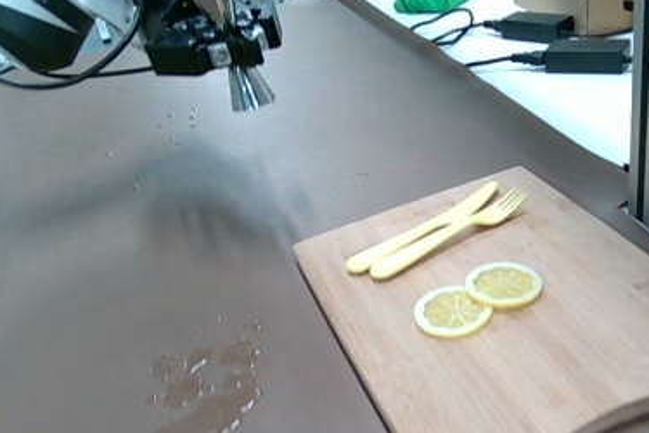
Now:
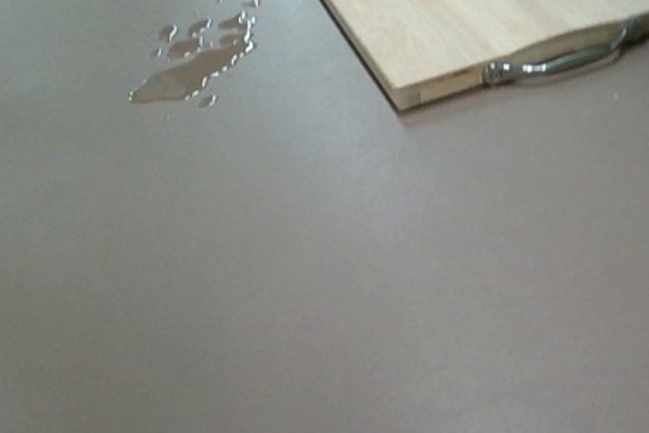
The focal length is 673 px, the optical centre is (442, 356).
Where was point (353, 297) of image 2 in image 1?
out of view
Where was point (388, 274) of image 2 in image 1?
out of view
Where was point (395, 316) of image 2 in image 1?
out of view
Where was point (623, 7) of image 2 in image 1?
out of view
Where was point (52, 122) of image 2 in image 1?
out of view
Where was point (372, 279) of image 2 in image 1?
out of view
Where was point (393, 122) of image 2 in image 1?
out of view
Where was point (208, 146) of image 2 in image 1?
out of view
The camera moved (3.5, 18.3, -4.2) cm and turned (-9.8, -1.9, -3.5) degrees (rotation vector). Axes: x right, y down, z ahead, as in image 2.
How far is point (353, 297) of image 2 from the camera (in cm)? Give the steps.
In image 1: out of view, so can't triangulate
Depth ≈ 32.8 cm
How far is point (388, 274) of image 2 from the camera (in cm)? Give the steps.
In image 1: out of view, so can't triangulate
Depth ≈ 33.5 cm
